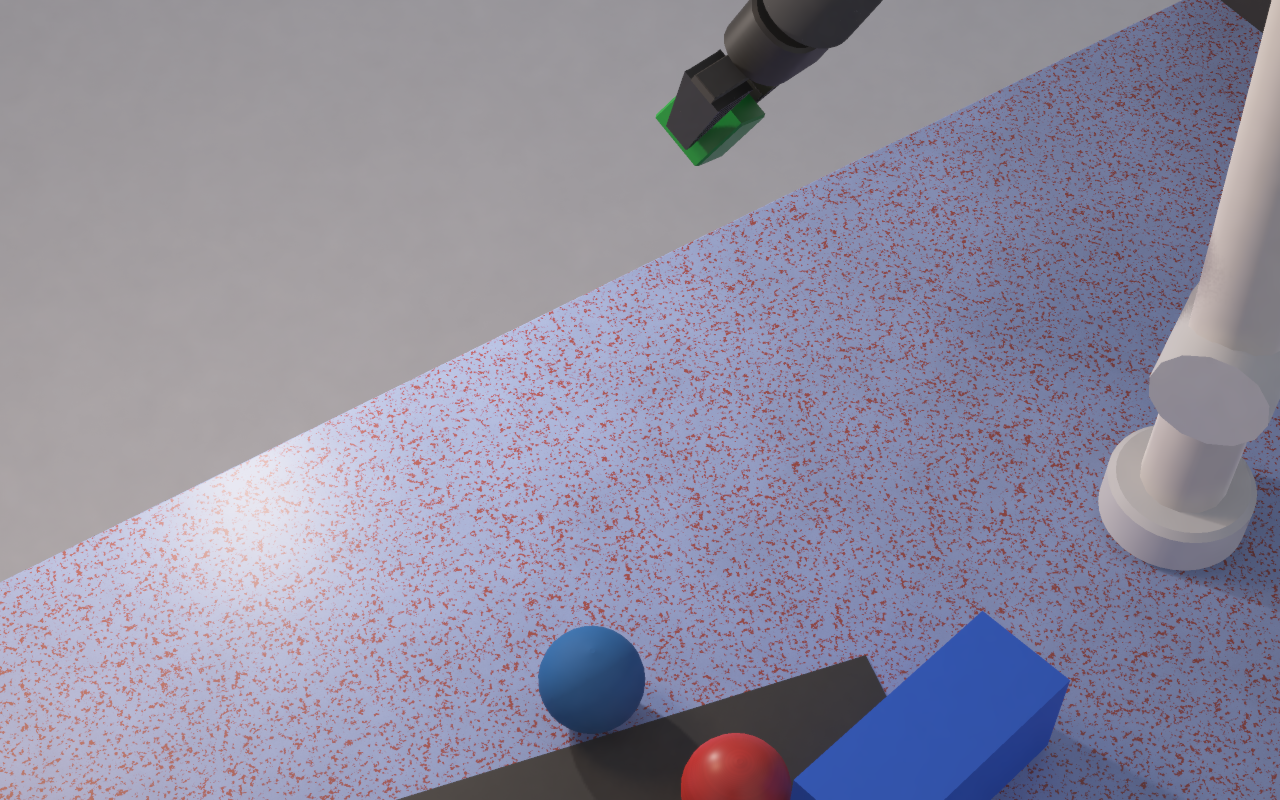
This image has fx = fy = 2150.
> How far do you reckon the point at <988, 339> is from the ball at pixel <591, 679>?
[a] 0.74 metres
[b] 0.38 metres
b
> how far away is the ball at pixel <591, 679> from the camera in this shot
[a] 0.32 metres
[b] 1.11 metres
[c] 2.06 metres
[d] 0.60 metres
b
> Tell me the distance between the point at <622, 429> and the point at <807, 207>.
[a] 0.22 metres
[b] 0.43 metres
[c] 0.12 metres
a
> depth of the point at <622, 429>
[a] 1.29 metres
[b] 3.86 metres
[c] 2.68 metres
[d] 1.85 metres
a
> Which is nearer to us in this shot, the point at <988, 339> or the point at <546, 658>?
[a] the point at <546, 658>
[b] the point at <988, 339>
a
